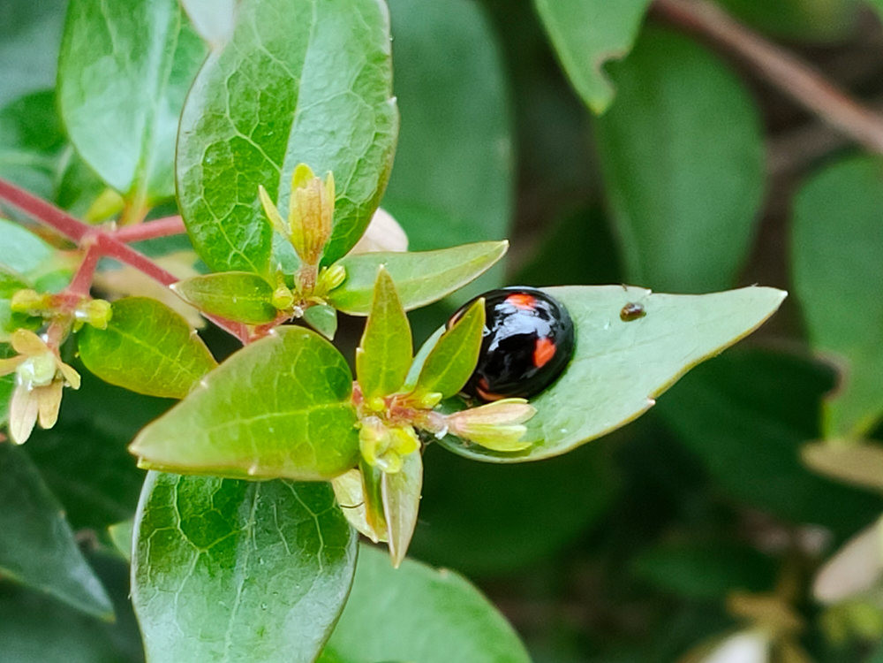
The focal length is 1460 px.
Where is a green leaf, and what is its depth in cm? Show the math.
Location: (627, 360)
Opposite edges: (465, 455), (773, 288)
Size in the image = sqrt((773 - 465)^2 + (455 - 288)^2) = 350 px
Physical size ≈ 1.4 cm
Distance from the camera = focal length * physical size / size in the image = 1460 * 1.4 / 350 = 5.8 cm
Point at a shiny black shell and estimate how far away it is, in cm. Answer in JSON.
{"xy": [519, 344], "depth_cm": 6.1}
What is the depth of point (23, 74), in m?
0.085
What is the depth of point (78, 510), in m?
0.080
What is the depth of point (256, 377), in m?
0.054
